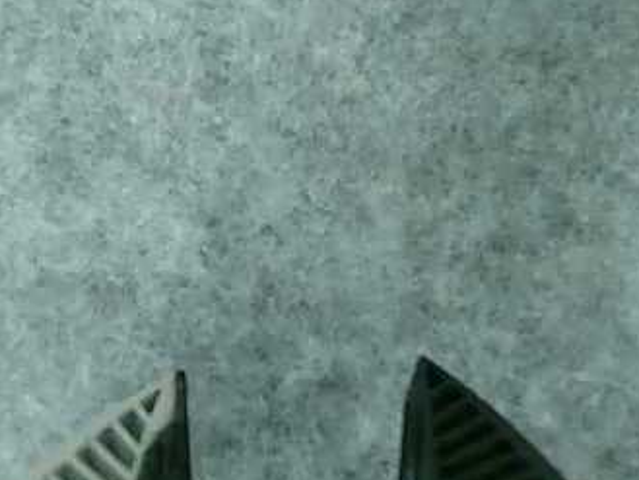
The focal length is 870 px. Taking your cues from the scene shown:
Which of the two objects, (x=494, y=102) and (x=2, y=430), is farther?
(x=494, y=102)

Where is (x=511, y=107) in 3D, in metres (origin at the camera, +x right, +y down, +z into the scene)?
(0.032, -0.022, 0.148)

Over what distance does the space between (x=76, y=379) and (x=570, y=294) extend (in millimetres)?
82

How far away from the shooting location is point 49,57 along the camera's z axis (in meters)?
0.13

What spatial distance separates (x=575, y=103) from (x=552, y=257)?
0.085ft

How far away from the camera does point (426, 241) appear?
14.4 cm

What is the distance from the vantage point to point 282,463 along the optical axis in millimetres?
137

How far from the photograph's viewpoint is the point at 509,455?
0.11 m

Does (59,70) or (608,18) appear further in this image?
(608,18)

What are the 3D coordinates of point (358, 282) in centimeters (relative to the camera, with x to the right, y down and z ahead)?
(0.6, 0.7, 14.1)

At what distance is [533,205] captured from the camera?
149 millimetres

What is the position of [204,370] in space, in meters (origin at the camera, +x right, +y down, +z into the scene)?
(-0.018, 0.020, 0.134)

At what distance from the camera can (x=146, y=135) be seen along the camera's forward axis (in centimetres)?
13.3

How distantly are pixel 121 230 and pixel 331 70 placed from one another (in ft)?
0.14

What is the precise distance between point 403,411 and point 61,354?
55 millimetres

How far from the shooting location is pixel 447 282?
145 mm

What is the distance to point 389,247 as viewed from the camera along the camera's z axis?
14.2 centimetres

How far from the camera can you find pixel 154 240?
5.23 inches

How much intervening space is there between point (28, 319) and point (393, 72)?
0.07m

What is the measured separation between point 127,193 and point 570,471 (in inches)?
3.44
